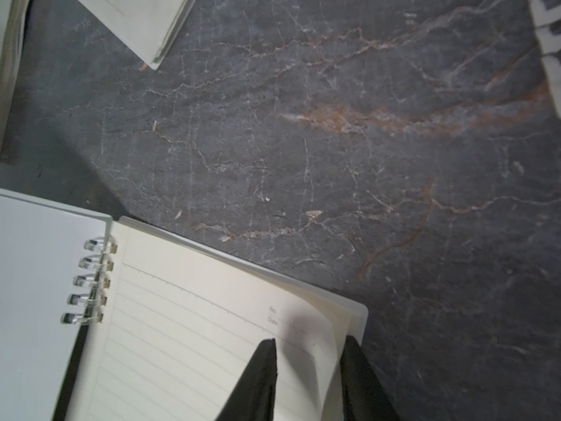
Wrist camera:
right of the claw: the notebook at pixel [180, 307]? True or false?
false
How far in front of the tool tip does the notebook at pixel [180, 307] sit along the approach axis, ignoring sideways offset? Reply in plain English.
Looks like 3.6 cm.
